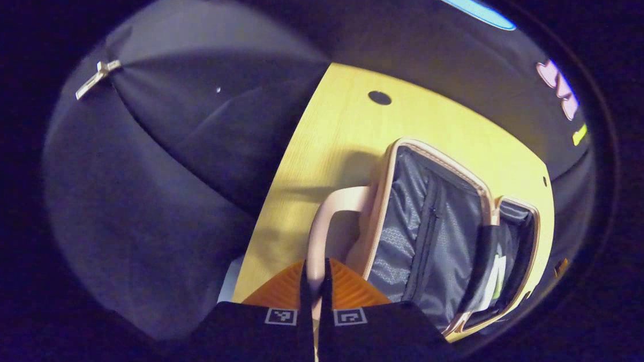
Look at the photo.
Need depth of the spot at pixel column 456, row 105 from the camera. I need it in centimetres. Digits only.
40
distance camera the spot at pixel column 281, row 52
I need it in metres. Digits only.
0.34
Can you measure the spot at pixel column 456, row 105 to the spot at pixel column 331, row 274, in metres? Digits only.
0.59
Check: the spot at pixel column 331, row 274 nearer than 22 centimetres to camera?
yes
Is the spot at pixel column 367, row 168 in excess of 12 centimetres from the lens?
yes
